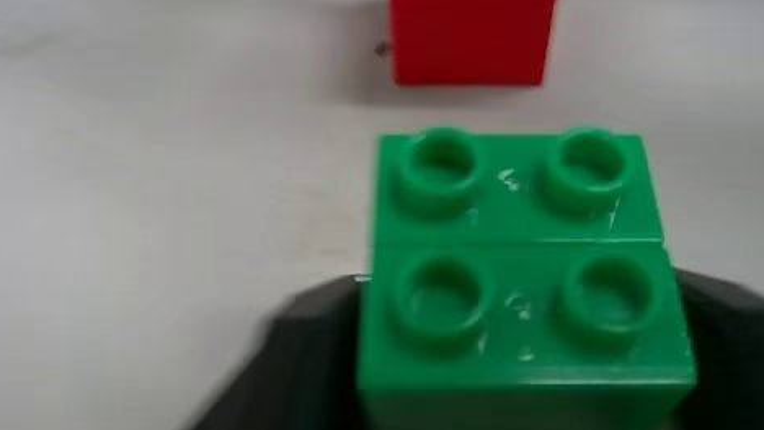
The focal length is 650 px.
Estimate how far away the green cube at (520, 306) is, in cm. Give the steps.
Actual size ≈ 3.6 cm
Edge pixels: (363, 306), (679, 306)
Size in the image = 679 - 363 = 316 px
Depth = focal length * actual size / size in the image = 650 * 3.6 / 316 = 7.4 cm
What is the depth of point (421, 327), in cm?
6.8
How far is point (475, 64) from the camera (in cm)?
13.2
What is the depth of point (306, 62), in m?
0.14
